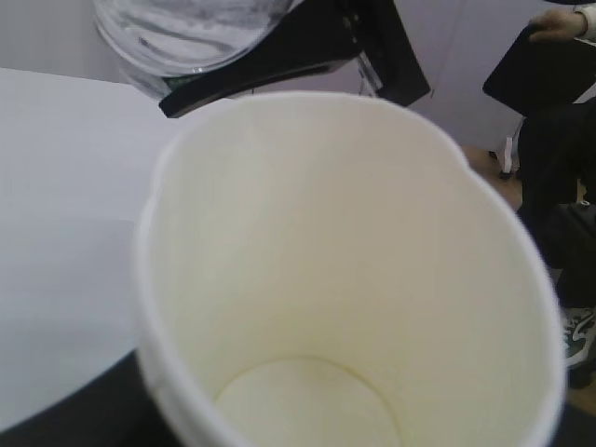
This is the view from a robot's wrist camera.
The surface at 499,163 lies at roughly 196.7 cm from the camera.
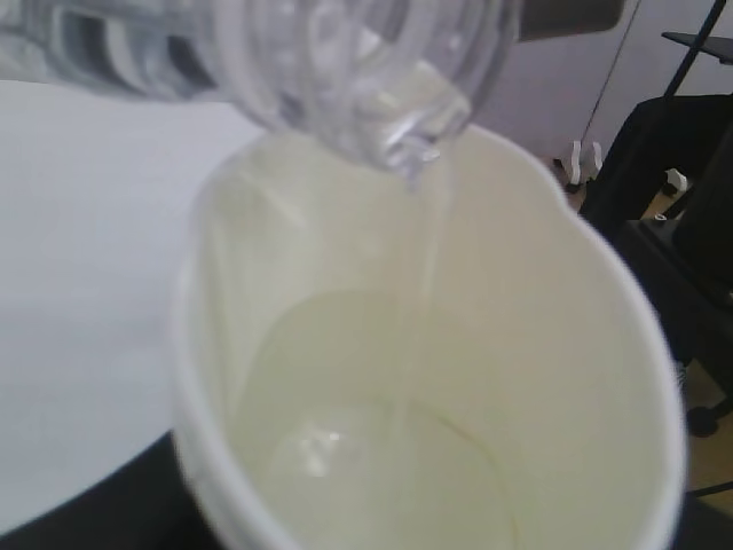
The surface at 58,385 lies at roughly 21.1 cm from the camera.
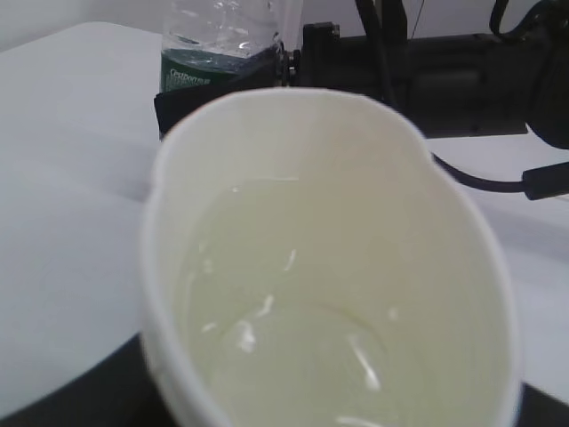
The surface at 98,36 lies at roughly 48.9 cm from the camera.
